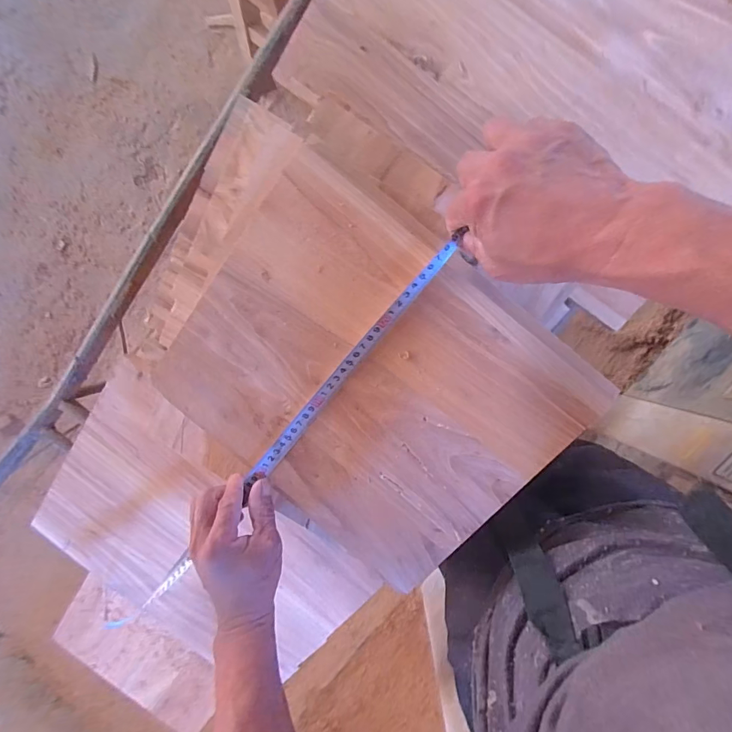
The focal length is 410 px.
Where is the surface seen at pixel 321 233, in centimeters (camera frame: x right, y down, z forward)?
(-3.9, -11.6, 35.3)

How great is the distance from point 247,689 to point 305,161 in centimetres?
44.7

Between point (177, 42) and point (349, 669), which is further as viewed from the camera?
point (349, 669)

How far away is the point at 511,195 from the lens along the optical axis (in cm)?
24.4

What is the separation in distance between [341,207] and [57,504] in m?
0.554

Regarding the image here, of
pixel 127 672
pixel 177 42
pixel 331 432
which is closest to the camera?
pixel 331 432

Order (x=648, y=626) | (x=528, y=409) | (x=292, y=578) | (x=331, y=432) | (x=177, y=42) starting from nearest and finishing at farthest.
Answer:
(x=648, y=626) → (x=528, y=409) → (x=331, y=432) → (x=292, y=578) → (x=177, y=42)

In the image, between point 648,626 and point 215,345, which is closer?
point 648,626

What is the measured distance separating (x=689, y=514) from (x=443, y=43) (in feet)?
1.658

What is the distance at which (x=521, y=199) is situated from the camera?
24.2cm

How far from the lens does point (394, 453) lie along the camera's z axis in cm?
38.6

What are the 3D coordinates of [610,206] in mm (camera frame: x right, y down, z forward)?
(134, -88, 223)

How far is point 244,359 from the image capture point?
0.394 metres

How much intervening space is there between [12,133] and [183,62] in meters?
0.507

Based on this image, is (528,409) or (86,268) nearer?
(528,409)

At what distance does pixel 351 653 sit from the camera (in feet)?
4.172

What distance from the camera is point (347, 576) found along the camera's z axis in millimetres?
474

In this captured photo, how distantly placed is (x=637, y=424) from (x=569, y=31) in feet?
2.657

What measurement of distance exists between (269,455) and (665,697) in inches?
12.97

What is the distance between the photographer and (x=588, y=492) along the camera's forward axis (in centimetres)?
55.7

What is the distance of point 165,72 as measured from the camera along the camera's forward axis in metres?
1.137

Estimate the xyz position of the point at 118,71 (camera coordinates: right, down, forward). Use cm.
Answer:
(-68.9, -82.0, 112.8)

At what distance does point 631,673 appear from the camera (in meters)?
0.209
